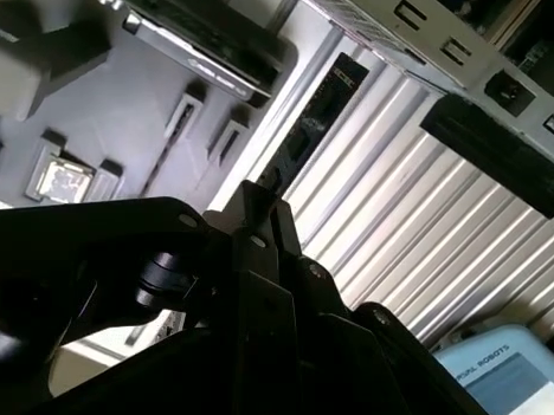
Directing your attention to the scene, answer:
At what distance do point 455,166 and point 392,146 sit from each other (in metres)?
0.055

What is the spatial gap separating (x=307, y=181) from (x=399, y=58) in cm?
14.1

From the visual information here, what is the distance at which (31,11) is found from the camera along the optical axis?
30.3cm

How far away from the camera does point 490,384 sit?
441mm

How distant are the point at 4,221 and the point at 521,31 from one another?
34.9 cm

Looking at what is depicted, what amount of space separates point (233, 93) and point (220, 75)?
0.013 m

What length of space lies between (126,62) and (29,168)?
0.110 m

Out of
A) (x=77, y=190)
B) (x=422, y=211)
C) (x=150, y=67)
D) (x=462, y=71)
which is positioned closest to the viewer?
(x=462, y=71)

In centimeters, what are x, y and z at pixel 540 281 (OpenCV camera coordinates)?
(23.7, 6.8, 43.8)

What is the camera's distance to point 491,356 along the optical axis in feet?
1.396

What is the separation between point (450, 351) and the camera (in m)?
0.425

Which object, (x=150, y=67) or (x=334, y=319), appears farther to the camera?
(x=150, y=67)

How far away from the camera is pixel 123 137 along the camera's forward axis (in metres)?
0.344

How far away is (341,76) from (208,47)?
0.139 m

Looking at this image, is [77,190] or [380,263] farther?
[380,263]

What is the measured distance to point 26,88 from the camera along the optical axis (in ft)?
0.640

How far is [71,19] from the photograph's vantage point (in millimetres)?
308

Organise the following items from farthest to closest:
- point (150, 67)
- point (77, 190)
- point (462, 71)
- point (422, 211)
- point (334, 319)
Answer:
1. point (422, 211)
2. point (77, 190)
3. point (150, 67)
4. point (462, 71)
5. point (334, 319)

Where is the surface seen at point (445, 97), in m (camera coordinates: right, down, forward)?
(0.078, -0.051, 0.228)

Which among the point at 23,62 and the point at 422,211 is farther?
the point at 422,211

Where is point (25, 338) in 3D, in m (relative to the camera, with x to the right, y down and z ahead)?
(-0.036, 0.019, 0.062)

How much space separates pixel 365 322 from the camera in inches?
4.53

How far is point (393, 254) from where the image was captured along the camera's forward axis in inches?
16.23
